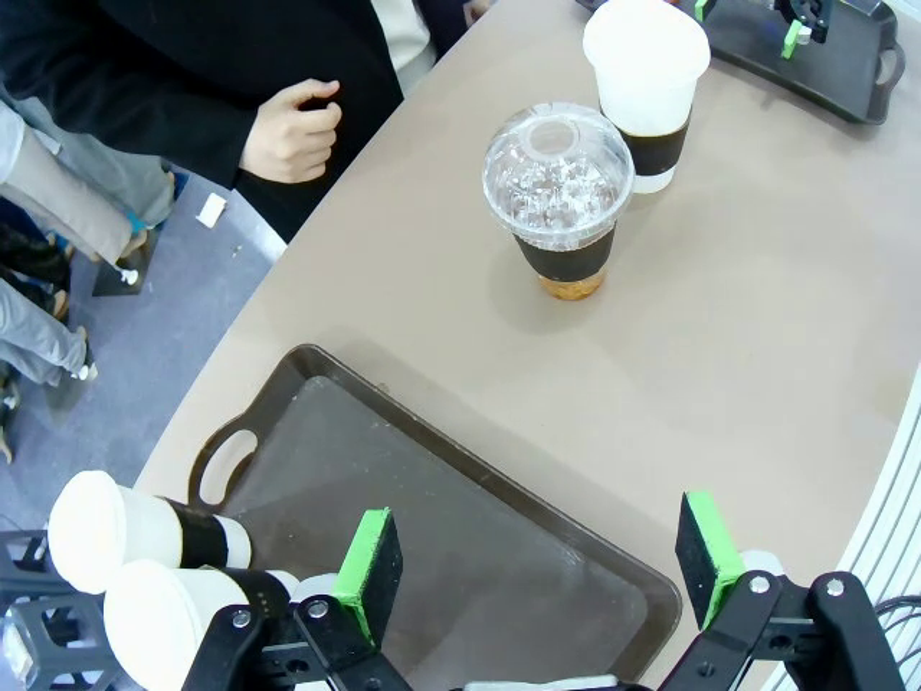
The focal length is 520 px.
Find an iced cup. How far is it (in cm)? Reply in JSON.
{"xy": [557, 172], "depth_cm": 27.9}
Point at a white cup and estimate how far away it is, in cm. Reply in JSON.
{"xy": [648, 51], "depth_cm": 28.7}
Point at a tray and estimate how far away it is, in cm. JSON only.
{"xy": [513, 593], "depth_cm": 37.0}
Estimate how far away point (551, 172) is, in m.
0.279
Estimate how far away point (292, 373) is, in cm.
45.3
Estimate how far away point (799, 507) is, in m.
0.334
